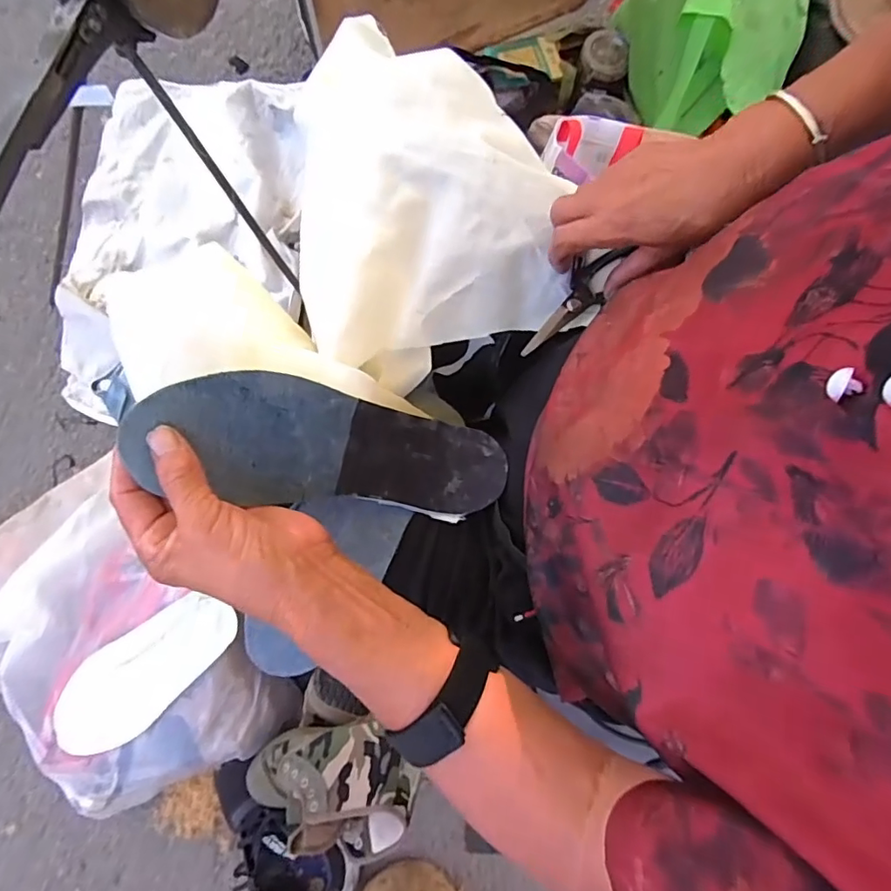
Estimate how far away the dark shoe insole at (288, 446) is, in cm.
36.0
